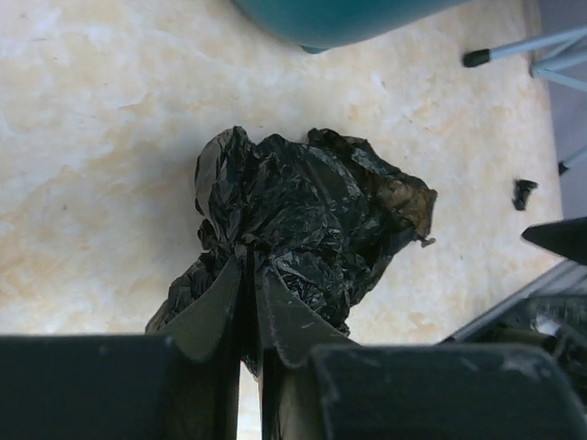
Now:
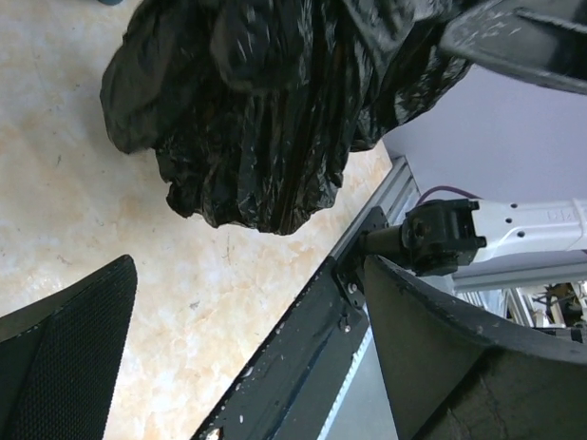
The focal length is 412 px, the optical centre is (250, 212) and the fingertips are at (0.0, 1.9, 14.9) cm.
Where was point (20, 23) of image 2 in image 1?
[231, 66]
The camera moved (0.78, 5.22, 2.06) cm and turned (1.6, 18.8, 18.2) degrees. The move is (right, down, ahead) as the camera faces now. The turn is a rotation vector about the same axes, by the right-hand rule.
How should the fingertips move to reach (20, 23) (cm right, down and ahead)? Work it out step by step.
Match in image 1: (231, 66)
Lens distortion: small
Corrected for the turn = (231, 66) rotated by (-1.6, -18.8, -18.2) degrees = (43, 103)
Shift in y = 103 - 23 = 80 px
Pixels from centre = 103 - 212 = -109 px
Depth = (focal length * move down - pixels from centre * move ahead) / shift = (412 * 5.22 - (-109) * 2.06) / 80 = (2150.64 - (-224.54)) / 80 = 2375.18 / 80 = 29.7 cm
Right of the camera ≈ -16.7 cm
Down from the camera ≈ -13.9 cm
From the fingertips = (right, down, depth) - fingertips = (-16.7, -13.9, 29.7) - (0.0, 1.9, 14.9) = (-16.7, -15.8, 14.8) cm
Between the fingers? no
